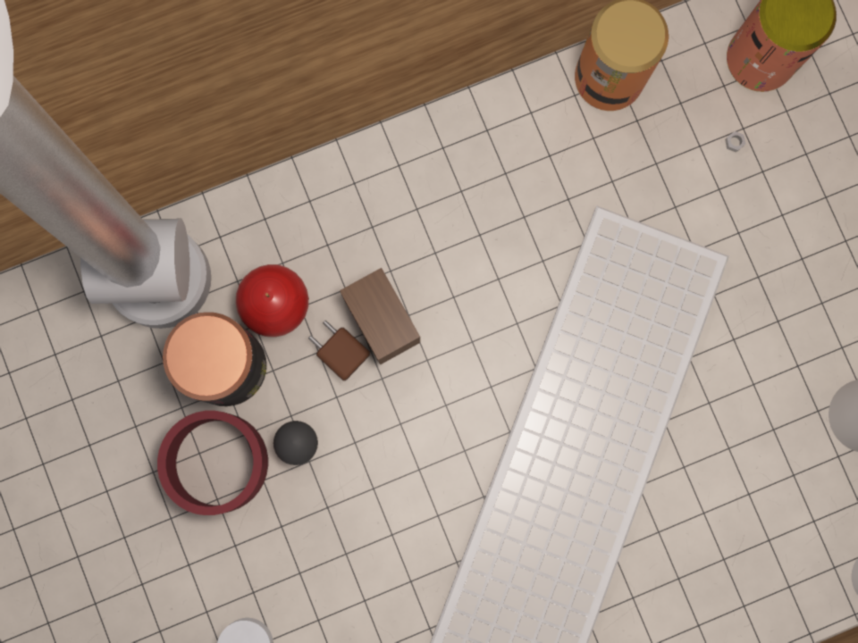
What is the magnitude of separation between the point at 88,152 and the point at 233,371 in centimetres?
115.4

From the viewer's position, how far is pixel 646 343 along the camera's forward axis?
1.126 meters

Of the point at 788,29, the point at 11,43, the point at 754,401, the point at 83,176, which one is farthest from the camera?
the point at 754,401

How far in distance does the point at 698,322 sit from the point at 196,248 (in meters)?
0.460

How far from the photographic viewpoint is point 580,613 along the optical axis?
3.599 feet

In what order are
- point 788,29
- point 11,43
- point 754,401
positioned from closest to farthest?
point 11,43
point 788,29
point 754,401

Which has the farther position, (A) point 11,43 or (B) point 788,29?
(B) point 788,29

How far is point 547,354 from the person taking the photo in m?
1.124

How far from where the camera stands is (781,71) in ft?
3.627

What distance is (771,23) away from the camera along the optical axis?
105.0 centimetres

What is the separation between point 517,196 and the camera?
3.789 feet

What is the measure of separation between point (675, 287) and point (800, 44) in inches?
9.35

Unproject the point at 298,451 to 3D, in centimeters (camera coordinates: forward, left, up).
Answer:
(108.8, 11.4, -11.4)

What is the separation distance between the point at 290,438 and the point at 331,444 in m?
0.051

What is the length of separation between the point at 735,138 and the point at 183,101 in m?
1.158

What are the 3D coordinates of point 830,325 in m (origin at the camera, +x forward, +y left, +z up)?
(1.143, -0.371, -0.004)

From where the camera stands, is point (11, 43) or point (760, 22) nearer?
point (11, 43)

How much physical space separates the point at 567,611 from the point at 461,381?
0.225 metres

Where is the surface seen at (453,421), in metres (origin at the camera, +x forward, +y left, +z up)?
(1.130, -0.022, -0.091)

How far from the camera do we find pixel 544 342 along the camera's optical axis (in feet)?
3.699

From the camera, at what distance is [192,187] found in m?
2.050

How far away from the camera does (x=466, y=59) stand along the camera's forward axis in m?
2.080

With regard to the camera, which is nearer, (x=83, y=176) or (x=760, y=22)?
(x=83, y=176)
